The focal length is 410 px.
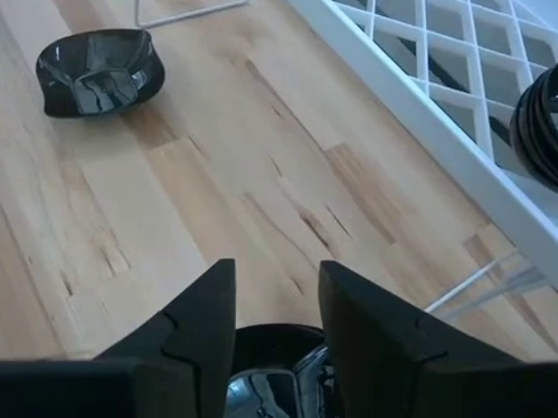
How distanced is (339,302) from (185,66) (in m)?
0.298

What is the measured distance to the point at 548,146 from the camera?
5.74 inches

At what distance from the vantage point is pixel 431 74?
0.587ft

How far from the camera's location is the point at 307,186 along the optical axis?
12.42 inches

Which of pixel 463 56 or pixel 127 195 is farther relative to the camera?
pixel 127 195

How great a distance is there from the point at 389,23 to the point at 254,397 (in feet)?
0.619

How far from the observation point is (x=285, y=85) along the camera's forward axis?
0.362 m

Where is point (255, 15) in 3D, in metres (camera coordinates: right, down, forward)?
(-0.023, -0.187, 0.397)

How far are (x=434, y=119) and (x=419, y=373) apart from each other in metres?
0.115

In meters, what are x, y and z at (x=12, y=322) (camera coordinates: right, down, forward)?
(-0.145, 0.062, 0.212)

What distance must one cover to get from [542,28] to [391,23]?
0.091m

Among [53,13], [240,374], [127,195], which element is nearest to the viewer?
[240,374]

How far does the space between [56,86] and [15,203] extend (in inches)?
3.42

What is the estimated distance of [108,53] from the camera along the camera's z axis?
297 millimetres

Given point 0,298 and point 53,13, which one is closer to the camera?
point 0,298

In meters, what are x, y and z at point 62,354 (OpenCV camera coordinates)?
(-0.117, 0.079, 0.213)

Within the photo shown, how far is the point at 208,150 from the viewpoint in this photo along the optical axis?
11.97 inches

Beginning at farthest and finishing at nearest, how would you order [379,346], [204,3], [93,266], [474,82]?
[204,3], [93,266], [474,82], [379,346]

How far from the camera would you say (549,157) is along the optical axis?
146 millimetres

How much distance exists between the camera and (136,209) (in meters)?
0.264

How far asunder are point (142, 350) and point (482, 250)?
1.078 ft

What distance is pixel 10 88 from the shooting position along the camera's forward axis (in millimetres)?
279

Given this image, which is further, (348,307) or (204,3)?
(204,3)
